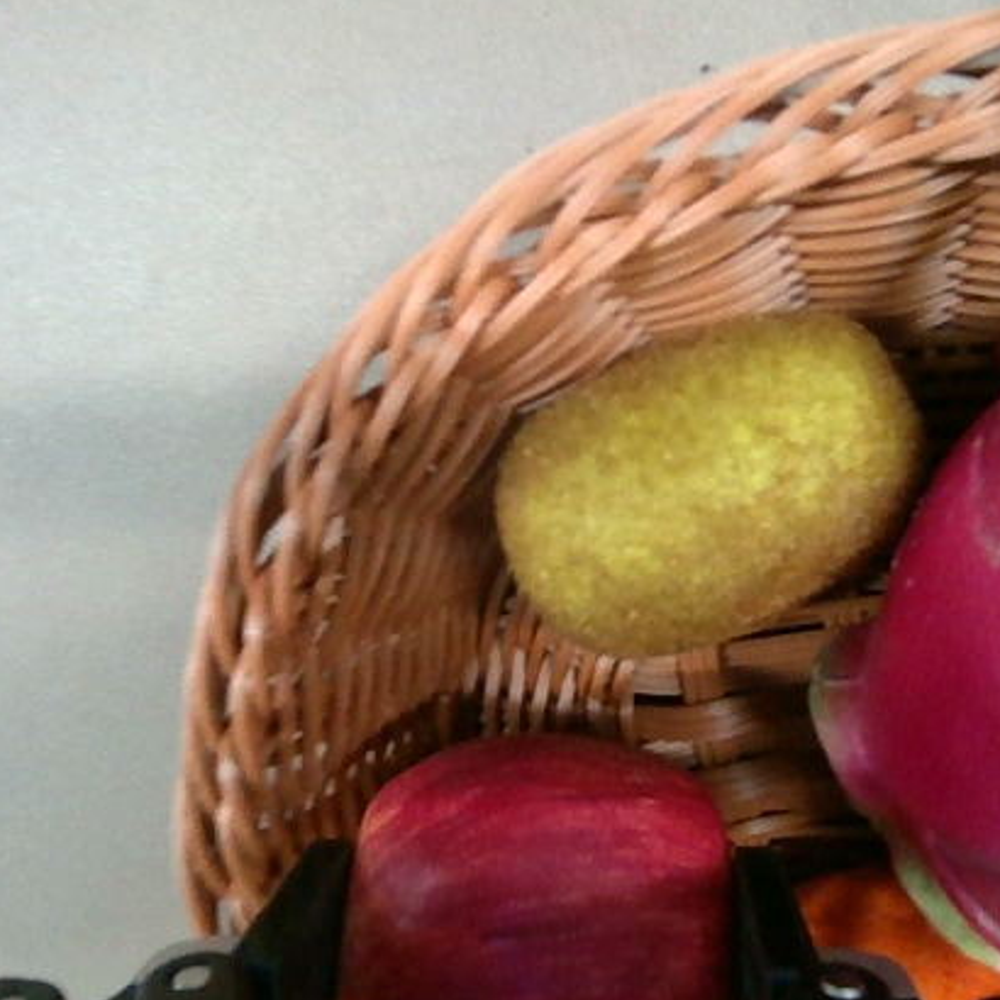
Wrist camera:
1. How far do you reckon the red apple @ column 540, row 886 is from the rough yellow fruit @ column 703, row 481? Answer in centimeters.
It comes to 6.2cm.
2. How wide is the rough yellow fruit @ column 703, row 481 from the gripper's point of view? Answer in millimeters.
Looks like 46mm.
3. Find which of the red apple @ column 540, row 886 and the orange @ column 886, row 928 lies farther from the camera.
The more distant is the orange.
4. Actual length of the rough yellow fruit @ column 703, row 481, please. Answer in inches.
Around 2.5in, longest side.
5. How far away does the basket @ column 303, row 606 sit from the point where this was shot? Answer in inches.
Close to 5.8in.
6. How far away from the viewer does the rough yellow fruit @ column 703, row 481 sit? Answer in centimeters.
It's roughly 13.5cm from the lens.
